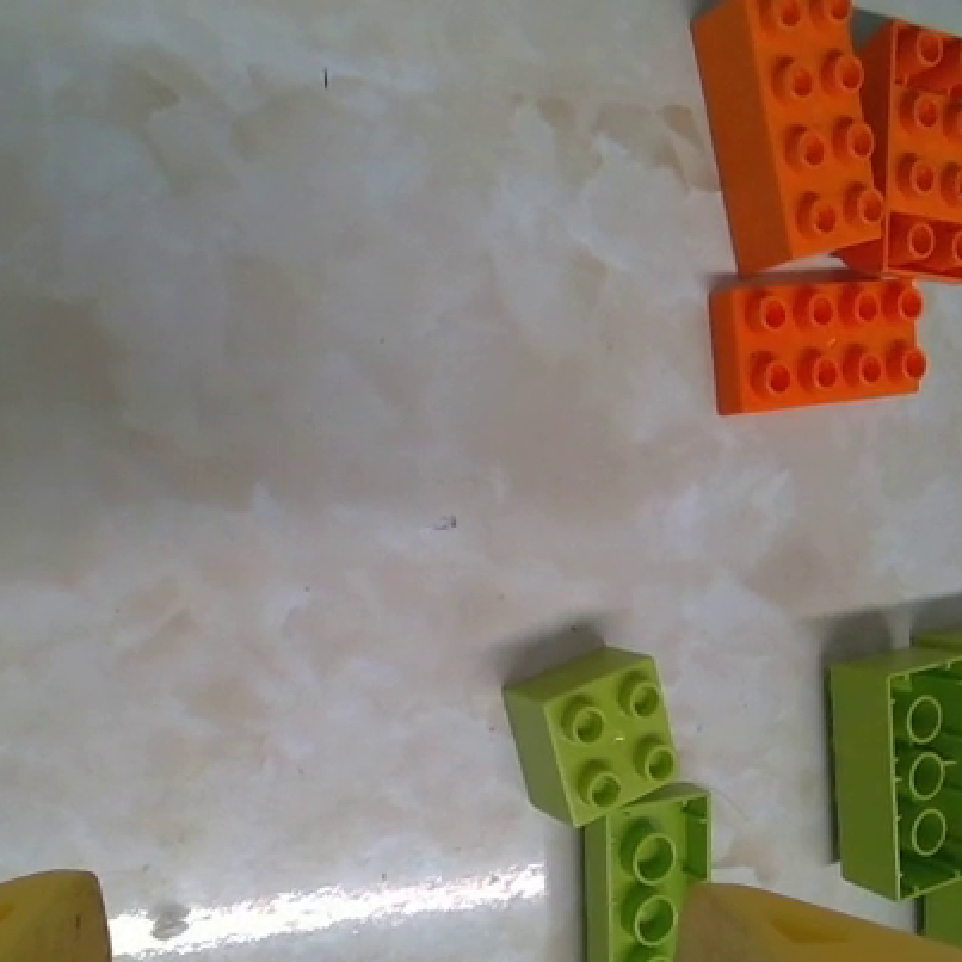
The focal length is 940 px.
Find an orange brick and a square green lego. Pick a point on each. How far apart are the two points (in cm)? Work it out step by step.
Orange brick: at (781, 77), depth ≈ 22.1 cm
Square green lego: at (590, 717), depth ≈ 21.4 cm
Offset in the image plane ≈ 15.8 cm
Depth offset = 22.1 - 21.4 = 0.7 cm
Total distance = √(offset in the image plane² + depth offset²) = √(15.8² + 0.7²) = 15.8 cm
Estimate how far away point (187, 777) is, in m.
0.20
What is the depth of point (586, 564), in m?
0.23
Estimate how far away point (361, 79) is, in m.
0.20
